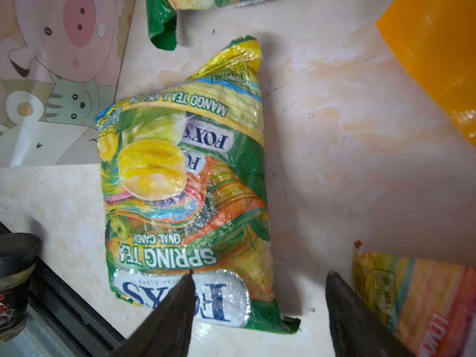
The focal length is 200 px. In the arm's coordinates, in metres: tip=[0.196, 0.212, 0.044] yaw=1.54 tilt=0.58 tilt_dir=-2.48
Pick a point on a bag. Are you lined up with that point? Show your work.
Bag: at (181, 138)
Going straight down, the gripper lands at: (261, 276)
Error right in the picture ≈ -0.039 m
Error up in the picture ≈ 0.065 m
Picture right, in the arm's axes = (cos(yaw), sin(yaw)) = (cos(1.54), sin(1.54)) = (0.031, 1.000)
Picture up, in the arm's axes = (-sin(yaw), cos(yaw)) = (-1.000, 0.031)
Move = error right · picture right + error up · picture up = -0.039 · (0.031, 1.000) + 0.065 · (-1.000, 0.031) = (-0.066, -0.037) m
Target = tip + move = (0.196, 0.212) + (-0.066, -0.037) = (0.130, 0.175) m
Length of the move = √((-0.066)² + (-0.037)²) = 0.076 m
Lined up (within 0.02 m)? 0.076 ≥ 0.02, so no
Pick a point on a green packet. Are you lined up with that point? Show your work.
Green packet: at (161, 24)
Going straight down, the gripper lands at: (261, 276)
Error right in the picture ≈ -0.059 m
Error up in the picture ≈ 0.127 m
Picture right, in the arm's axes = (cos(yaw), sin(yaw)) = (cos(1.54), sin(1.54)) = (0.031, 1.000)
Picture up, in the arm's axes = (-sin(yaw), cos(yaw)) = (-1.000, 0.031)
Move = error right · picture right + error up · picture up = -0.059 · (0.031, 1.000) + 0.127 · (-1.000, 0.031) = (-0.129, -0.055) m
Target = tip + move = (0.196, 0.212) + (-0.129, -0.055) = (0.067, 0.157) m
Length of the move = √((-0.129)² + (-0.055)²) = 0.140 m
Lined up (within 0.02 m)? 0.140 ≥ 0.02, so no
